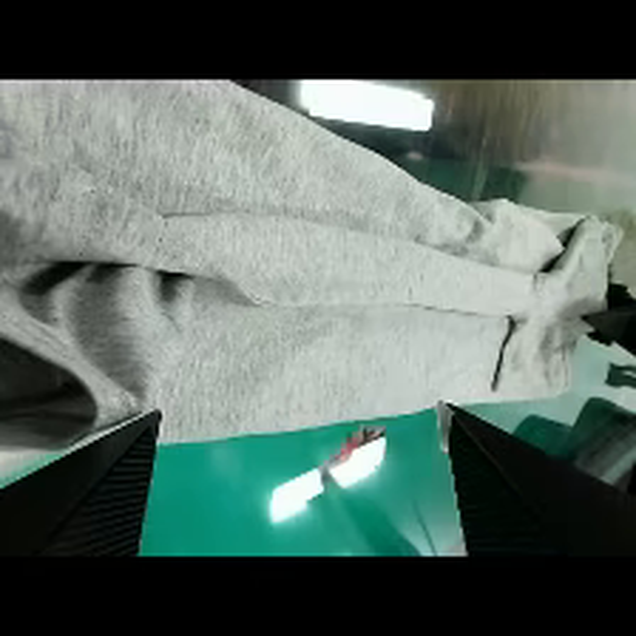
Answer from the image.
How far into the scene is the spot at pixel (x=611, y=188), counting from the camera in mm?
744

Measure the spot at pixel (x=387, y=495) to the spot at pixel (x=611, y=188), straight line. Measure in mm.
439

I'm trying to figure out if the spot at pixel (x=606, y=430) or the spot at pixel (x=450, y=478) is closer to the camera. Which?
spot at pixel (x=450, y=478)

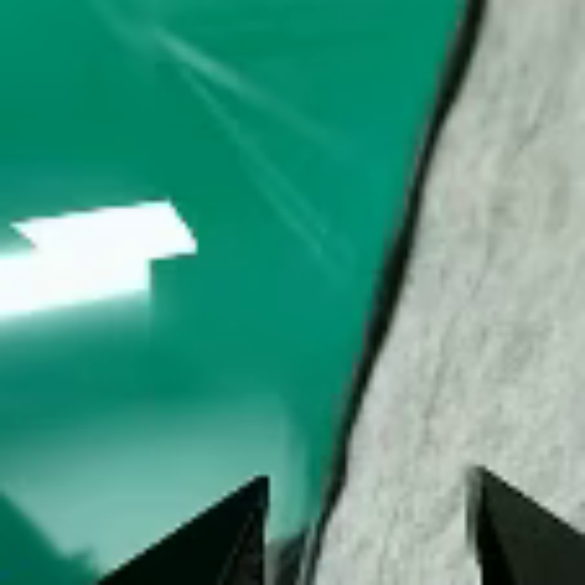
How far into the scene is the spot at pixel (x=401, y=240), counting from the camera in mm?
233

Measure the spot at pixel (x=401, y=240) to the spot at pixel (x=75, y=80), straight line. Measure in mm.
81

I'm trying to figure out if the spot at pixel (x=266, y=95) or the spot at pixel (x=245, y=385) is closer to the camera. Which?
spot at pixel (x=266, y=95)

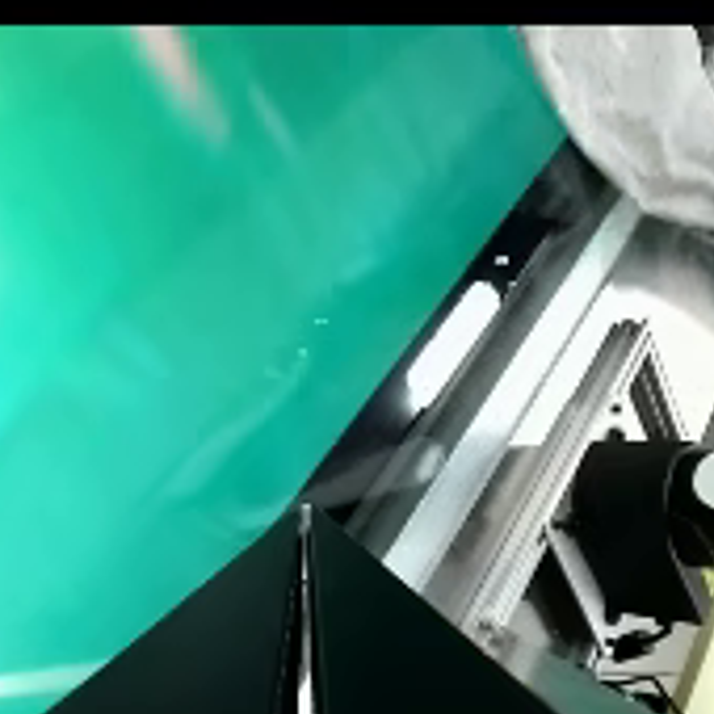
How far into the scene is the spot at pixel (x=136, y=489), counting from the camera in mm?
499

Measure the spot at pixel (x=136, y=489) to the spot at pixel (x=6, y=237), straight line. Measure in mm.
139

I'm trying to figure out if the spot at pixel (x=287, y=60) or the spot at pixel (x=23, y=531) is closer to the camera. Which?
spot at pixel (x=23, y=531)

